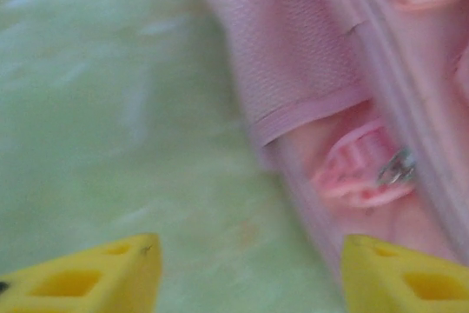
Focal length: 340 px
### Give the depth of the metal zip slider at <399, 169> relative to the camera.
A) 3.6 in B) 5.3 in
B

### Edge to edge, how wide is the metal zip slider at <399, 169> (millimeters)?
12 mm

